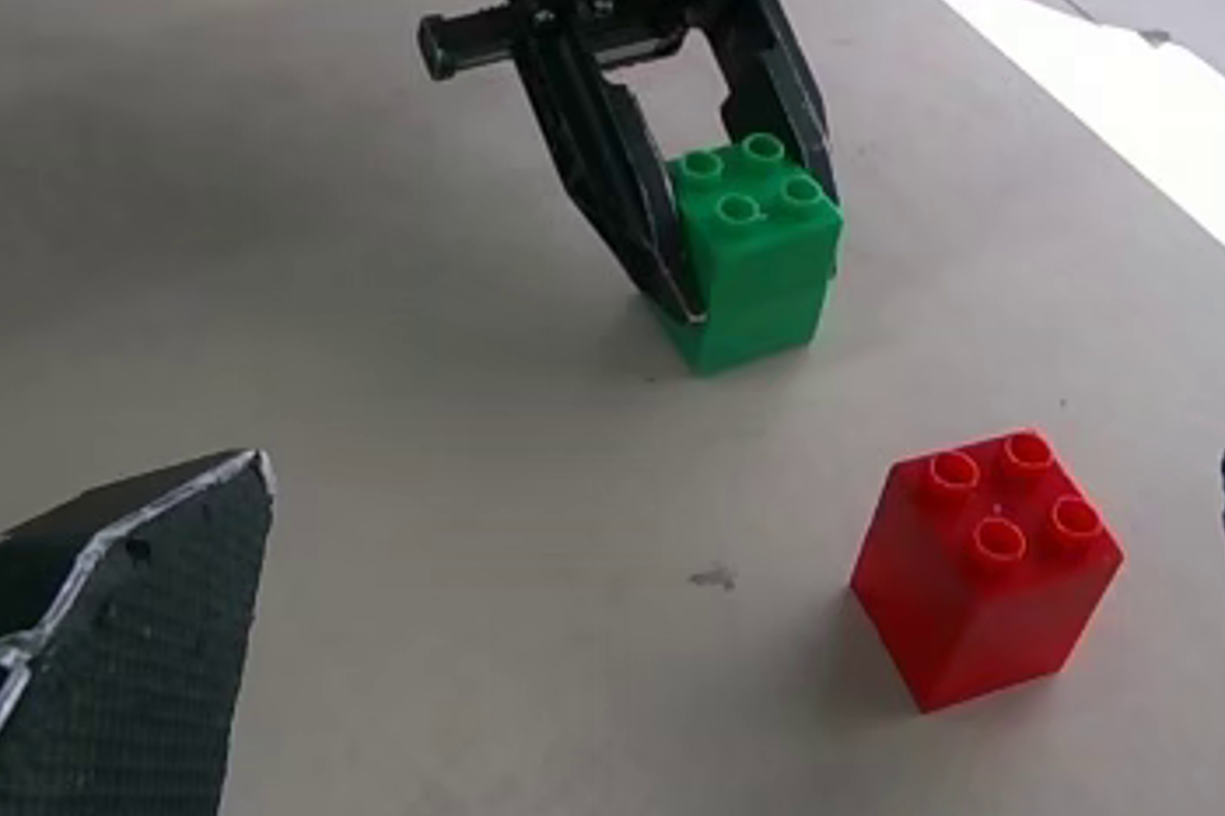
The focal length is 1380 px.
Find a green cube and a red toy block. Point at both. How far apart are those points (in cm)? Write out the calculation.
Green cube: pixel (761, 222), depth ≈ 26.9 cm
Red toy block: pixel (985, 565), depth ≈ 21.3 cm
Difference in the image plane ≈ 6.5 cm
Depth difference = 26.9 - 21.3 = 5.6 cm
Distance = √(difference in the image plane² + depth difference²) = √(6.5² + 5.6²) = 8.6 cm
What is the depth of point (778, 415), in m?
0.282
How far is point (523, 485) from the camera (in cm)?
26.5
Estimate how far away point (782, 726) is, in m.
0.233
